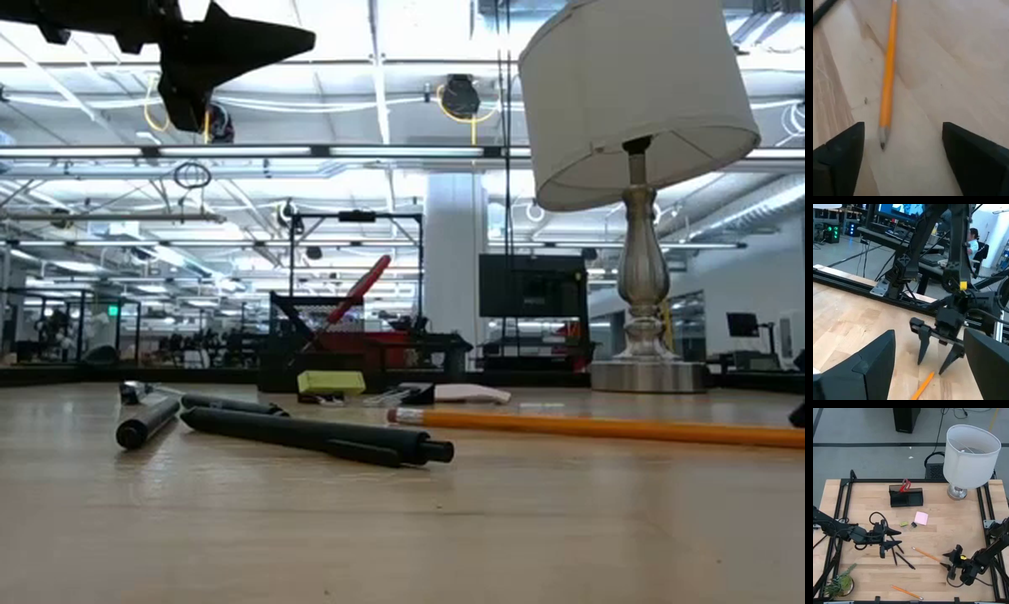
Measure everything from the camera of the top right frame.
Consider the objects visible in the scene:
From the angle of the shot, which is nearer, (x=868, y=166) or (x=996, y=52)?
(x=868, y=166)

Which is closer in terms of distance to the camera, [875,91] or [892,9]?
[875,91]

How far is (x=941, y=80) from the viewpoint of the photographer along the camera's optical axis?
0.467 ft

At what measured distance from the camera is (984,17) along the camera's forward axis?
0.623 ft

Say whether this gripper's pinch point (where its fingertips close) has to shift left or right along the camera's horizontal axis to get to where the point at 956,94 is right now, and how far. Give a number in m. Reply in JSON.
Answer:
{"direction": "right", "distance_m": 0.038}

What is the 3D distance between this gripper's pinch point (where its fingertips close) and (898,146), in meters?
0.012

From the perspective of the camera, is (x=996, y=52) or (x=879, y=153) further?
(x=996, y=52)

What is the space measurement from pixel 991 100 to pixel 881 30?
0.126 meters

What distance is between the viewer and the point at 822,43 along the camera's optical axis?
0.174 meters

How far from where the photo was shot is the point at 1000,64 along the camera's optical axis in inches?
5.97

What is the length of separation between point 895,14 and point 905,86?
0.103 metres

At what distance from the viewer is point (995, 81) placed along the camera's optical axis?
5.56 inches

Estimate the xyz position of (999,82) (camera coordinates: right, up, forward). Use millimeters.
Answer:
(65, 11, 140)

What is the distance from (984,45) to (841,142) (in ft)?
0.484

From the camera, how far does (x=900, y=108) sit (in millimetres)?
128

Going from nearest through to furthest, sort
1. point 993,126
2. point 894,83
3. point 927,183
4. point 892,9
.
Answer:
point 927,183 < point 993,126 < point 894,83 < point 892,9

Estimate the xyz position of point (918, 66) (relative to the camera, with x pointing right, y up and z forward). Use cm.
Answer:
(0.6, 2.7, 15.2)

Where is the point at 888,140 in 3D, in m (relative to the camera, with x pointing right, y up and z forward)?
(-0.015, -0.027, 0.114)

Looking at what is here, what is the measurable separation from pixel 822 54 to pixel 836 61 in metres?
0.021

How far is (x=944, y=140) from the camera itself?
0.105 meters

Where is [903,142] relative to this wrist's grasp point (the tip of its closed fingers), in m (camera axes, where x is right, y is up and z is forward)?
(0.000, -0.009, 0.003)

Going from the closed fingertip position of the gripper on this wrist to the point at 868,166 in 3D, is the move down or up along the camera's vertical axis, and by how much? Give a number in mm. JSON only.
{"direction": "down", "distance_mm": 22}

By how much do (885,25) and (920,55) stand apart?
6.1cm

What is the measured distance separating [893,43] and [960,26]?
69 mm

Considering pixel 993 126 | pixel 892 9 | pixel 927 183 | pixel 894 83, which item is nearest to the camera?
pixel 927 183

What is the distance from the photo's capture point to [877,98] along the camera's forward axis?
133 mm

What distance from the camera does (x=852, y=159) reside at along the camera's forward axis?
0.251 feet
